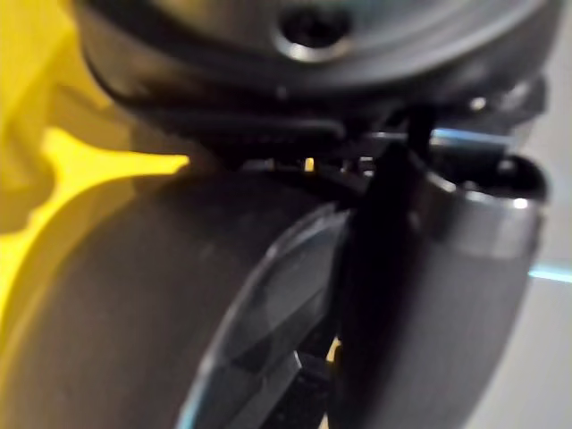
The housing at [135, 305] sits 51 mm from the camera.
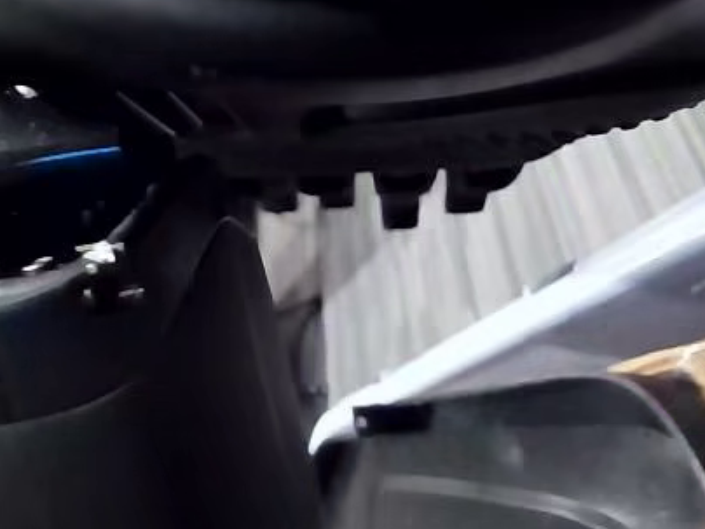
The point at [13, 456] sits 52 mm from the camera.
